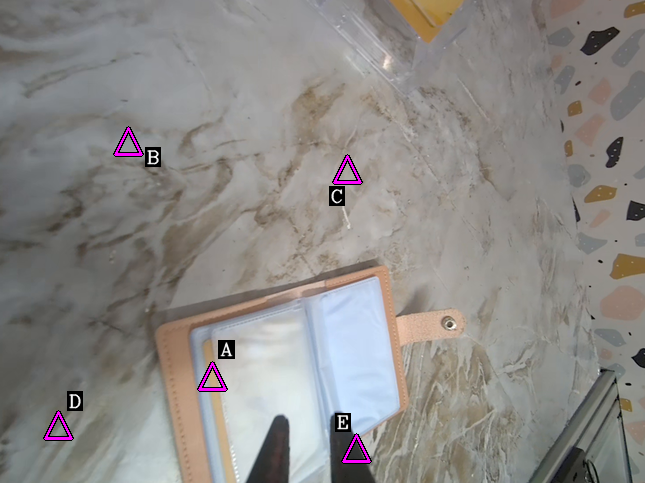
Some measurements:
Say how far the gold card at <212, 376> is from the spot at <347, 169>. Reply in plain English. My estimate is 6.3 inches.
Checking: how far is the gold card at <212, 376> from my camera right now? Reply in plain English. Roughly 5.6 inches.
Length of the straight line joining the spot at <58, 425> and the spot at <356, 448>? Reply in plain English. It's about 5.0 inches.
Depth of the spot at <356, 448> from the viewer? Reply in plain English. I'd say 3.0 inches.
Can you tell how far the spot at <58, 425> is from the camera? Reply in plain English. It's roughly 4.5 inches from the lens.
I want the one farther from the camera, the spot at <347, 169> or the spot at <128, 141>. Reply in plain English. The spot at <347, 169> is further away.
